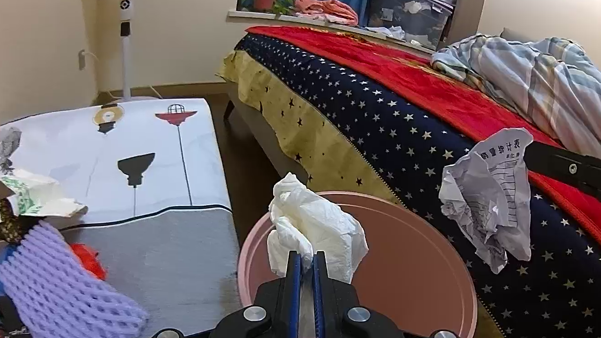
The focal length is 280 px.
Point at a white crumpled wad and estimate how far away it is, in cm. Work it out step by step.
Pixel: (317, 225)
Endpoints: (272, 224), (364, 232)
Size in pixels = sqrt((364 - 272)^2 + (232 - 224)^2) = 92 px
Physical size: about 4.8 cm
Distance from the camera = focal length * physical size / size in pixels = 280 * 4.8 / 92 = 14.6 cm
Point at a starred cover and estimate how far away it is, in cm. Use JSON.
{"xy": [398, 129], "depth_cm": 35.5}
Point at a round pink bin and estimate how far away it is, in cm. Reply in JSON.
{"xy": [412, 279], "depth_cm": 34.2}
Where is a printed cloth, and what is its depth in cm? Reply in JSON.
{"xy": [162, 184], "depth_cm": 30.7}
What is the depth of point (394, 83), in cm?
40.2
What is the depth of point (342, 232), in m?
0.14
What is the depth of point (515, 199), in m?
0.14
